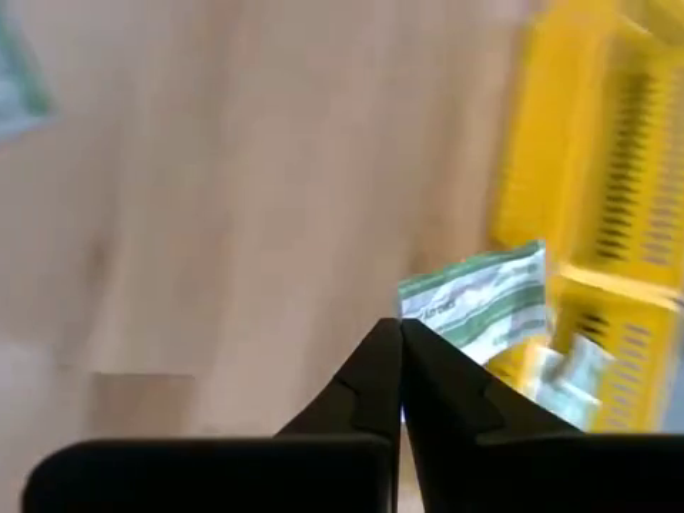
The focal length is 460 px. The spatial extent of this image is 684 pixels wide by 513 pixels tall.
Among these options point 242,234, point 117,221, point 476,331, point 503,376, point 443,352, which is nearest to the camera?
point 443,352

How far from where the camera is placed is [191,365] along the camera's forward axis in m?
0.191

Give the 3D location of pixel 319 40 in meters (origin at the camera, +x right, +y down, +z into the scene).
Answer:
(-0.009, -0.094, 0.200)

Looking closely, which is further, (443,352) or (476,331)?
(476,331)

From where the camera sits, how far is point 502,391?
0.226 feet

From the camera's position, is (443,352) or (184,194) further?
(184,194)

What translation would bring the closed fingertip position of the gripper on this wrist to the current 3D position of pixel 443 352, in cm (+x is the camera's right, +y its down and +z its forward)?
(0.4, -0.1, -2.4)

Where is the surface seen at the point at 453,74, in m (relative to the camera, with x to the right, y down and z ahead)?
(0.057, -0.093, 0.233)

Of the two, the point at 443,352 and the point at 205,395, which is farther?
the point at 205,395

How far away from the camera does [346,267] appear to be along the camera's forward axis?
21.8 centimetres

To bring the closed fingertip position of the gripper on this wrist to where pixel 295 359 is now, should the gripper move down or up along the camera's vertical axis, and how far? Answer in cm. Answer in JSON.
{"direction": "down", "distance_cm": 2.9}

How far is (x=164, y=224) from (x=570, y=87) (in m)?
0.192

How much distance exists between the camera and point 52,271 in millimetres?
166

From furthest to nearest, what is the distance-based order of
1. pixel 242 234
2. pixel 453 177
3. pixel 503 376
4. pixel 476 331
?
pixel 453 177 > pixel 503 376 > pixel 242 234 > pixel 476 331

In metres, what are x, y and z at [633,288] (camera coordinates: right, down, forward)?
(0.144, 0.016, 0.222)

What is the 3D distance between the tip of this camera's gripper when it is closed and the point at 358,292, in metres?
0.113

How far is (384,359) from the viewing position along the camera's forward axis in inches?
3.18

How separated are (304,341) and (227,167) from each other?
84 millimetres

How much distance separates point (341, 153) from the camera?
210mm

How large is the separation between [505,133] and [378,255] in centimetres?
10.4

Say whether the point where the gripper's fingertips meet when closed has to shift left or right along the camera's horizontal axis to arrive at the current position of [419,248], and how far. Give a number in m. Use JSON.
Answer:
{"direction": "right", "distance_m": 0.025}

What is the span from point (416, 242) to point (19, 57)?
0.576ft

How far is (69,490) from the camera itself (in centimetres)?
3.6

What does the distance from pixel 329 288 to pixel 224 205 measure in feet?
0.199

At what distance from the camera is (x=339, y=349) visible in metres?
0.221

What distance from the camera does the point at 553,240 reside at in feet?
0.679

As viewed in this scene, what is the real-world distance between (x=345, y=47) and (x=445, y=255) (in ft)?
0.373
